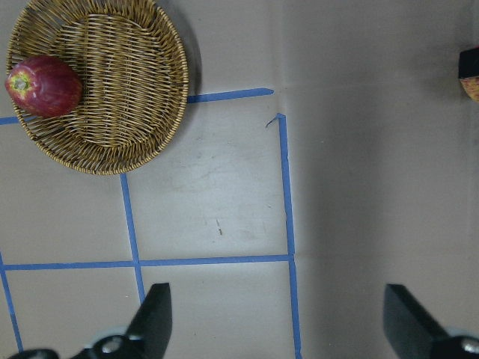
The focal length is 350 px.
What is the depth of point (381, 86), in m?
0.445
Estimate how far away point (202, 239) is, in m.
0.520
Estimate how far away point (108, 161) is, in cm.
48.5
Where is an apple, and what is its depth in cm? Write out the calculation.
Position in the image: (42, 84)
Edges: (28, 112), (61, 61)
Size in pixels = sqrt((61 - 28)**2 + (112 - 61)**2) = 61 px
Physical size ~ 7.8 cm
Depth = focal length * physical size / size in pixels = 350 * 7.8 / 61 = 44.8 cm
